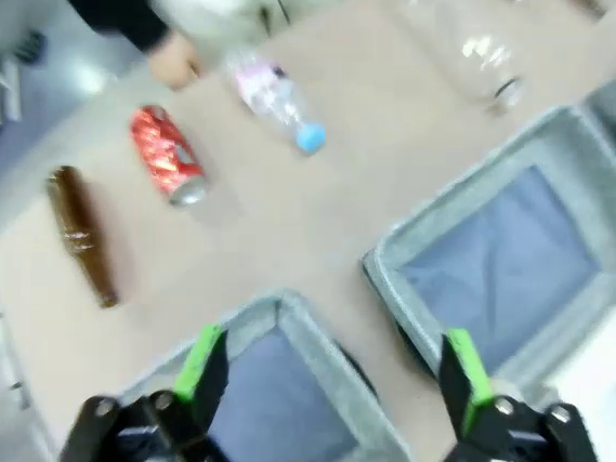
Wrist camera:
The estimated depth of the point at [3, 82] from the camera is 160.0 cm.
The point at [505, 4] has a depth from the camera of 48.9 cm.
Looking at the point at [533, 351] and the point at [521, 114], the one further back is the point at [521, 114].
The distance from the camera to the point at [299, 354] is 39.1 cm.
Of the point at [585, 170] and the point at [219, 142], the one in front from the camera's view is the point at [585, 170].
